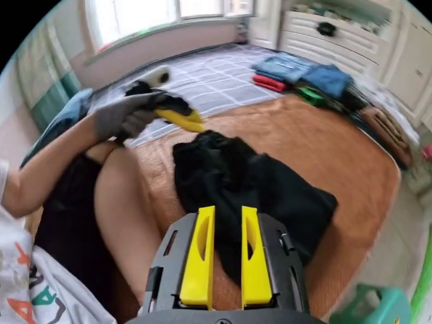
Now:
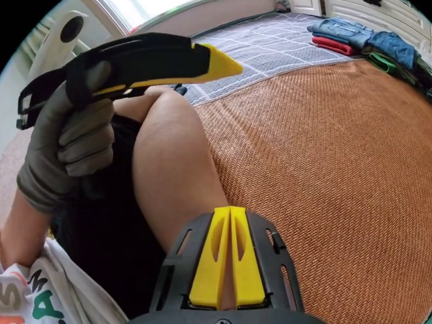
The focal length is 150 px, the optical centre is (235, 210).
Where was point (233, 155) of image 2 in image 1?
[163, 188]
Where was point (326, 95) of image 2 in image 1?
[241, 135]
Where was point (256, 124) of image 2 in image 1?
hidden
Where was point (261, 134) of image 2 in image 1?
hidden
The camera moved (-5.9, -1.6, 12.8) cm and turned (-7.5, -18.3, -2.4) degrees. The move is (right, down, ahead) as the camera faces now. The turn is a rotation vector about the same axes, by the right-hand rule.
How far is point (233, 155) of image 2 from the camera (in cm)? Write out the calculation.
In image 1: (163, 188)
Lens distortion: too large to triangulate
Depth ≈ 26.0 cm
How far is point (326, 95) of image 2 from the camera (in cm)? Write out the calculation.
In image 1: (241, 135)
Lens distortion: too large to triangulate
Depth ≈ 27.0 cm
